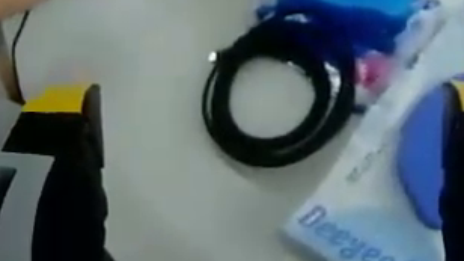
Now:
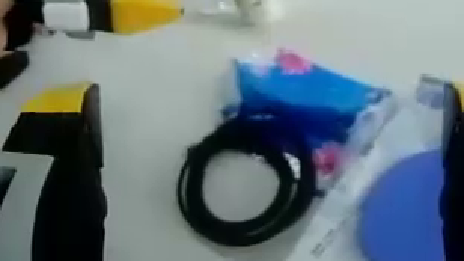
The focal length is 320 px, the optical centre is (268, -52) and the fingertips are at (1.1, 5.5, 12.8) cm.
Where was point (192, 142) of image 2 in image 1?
[222, 46]
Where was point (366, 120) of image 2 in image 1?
[415, 28]
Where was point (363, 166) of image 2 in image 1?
[408, 81]
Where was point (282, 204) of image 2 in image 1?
[317, 120]
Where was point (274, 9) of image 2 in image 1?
out of view
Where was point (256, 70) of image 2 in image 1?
out of view
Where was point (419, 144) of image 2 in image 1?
out of view
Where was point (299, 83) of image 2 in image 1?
out of view
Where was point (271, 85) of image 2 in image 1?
out of view
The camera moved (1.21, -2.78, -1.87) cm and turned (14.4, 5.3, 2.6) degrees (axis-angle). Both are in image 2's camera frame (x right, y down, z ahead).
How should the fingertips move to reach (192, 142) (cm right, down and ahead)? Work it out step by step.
Same point in image 1: (222, 46)
Lens distortion: too large to triangulate
Depth by eye ≈ 24.7 cm
Right of the camera ≈ -6.9 cm
Down from the camera ≈ 17.7 cm
Offset = (right, down, depth) - fingertips = (-6.9, 17.7, 24.7) - (1.1, 5.5, 12.8) = (-8.0, 12.2, 11.9) cm
Between the fingers? no
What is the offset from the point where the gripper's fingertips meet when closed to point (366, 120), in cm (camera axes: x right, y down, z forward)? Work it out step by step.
Same point in image 1: (415, 28)
Lens distortion: noticeable, but triangulation still works here
Corrected for the turn = (415, 28) rotated by (-14.4, -5.3, -2.6) degrees = (398, 109)
Disparity in x = 398 - 366 = 32 px
Pixels from centre = 398 - 268 = 130 px
Depth = (focal length * move right - pixels from centre * move ahead) / disparity = (320 * 1.21 - 130 * (-1.87)) / 32 = (387.2 - (-243.1)) / 32 = 630.3 / 32 = 19.7 cm
Right of the camera ≈ 7.0 cm
Down from the camera ≈ 12.2 cm
Offset = (right, down, depth) - fingertips = (7.0, 12.2, 19.7) - (1.1, 5.5, 12.8) = (5.9, 6.7, 6.9) cm
Between the fingers? no
